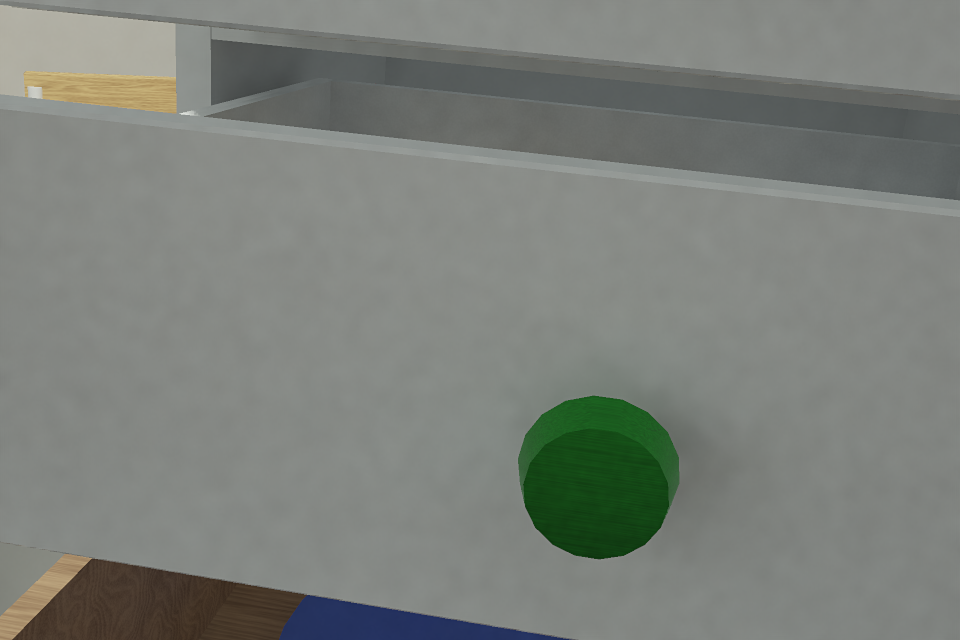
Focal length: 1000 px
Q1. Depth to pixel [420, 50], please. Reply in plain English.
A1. Seen from the camera, pixel [420, 50] lies at a depth of 34.1 cm.

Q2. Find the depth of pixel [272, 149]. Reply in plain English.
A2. Measured from the camera, pixel [272, 149] is 18.3 cm away.

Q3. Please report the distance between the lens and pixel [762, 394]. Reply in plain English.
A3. Looking through the camera, pixel [762, 394] is about 18.3 cm away.

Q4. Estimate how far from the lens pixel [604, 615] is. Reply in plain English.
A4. The distance between the lens and pixel [604, 615] is 20.3 cm.

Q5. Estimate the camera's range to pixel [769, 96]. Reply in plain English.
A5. In this image, the depth of pixel [769, 96] is roughly 57.0 cm.

